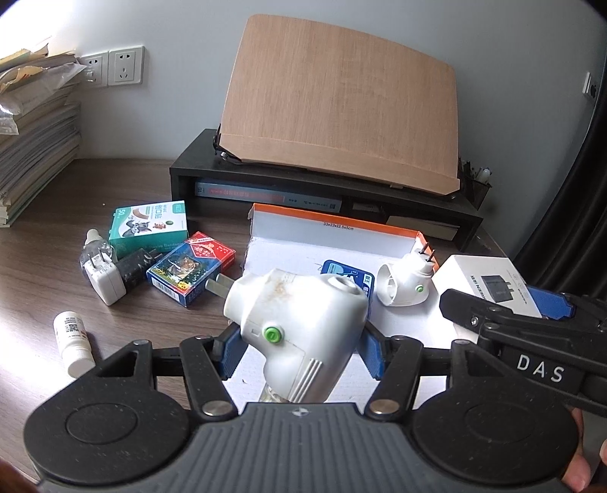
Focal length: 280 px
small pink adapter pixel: not visible
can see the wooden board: yes
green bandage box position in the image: [150, 226]
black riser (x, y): [326, 190]
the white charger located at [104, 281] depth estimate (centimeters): 22.4
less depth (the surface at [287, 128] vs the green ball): not in this picture
